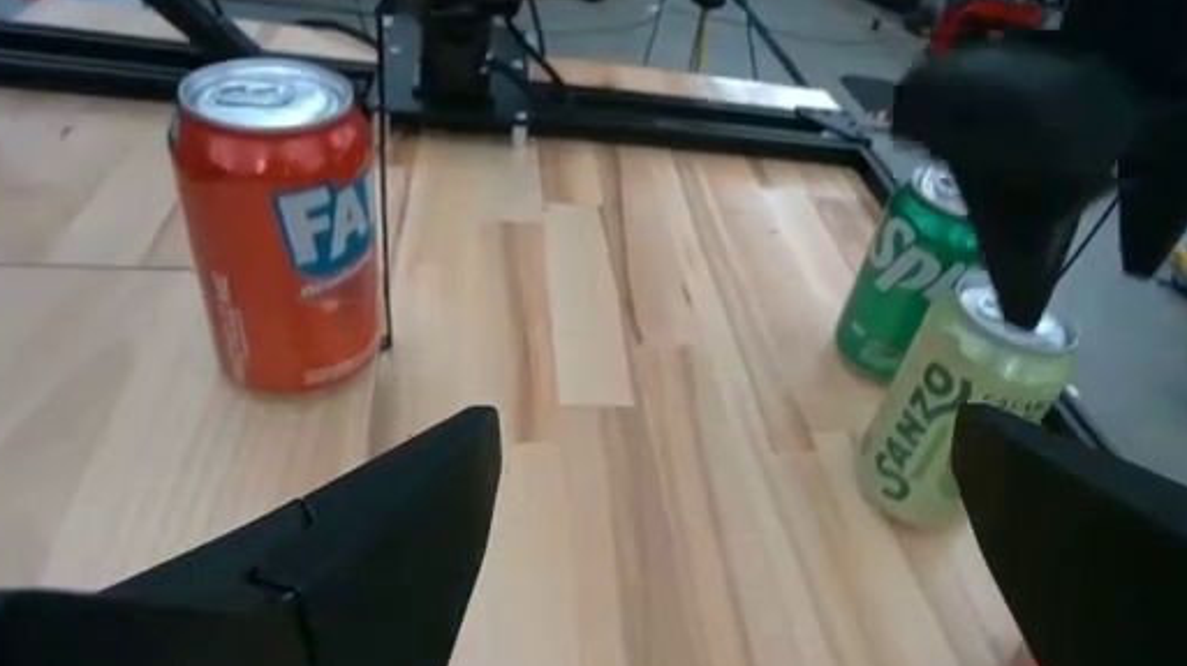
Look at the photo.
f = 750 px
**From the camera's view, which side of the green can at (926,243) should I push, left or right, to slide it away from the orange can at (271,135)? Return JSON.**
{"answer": "left"}

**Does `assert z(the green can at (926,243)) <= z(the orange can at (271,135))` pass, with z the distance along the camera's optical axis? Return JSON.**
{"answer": "no"}

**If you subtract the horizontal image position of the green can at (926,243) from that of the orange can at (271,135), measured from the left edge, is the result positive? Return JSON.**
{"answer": "no"}

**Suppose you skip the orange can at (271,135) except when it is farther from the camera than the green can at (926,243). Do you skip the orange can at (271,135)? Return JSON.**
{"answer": "yes"}

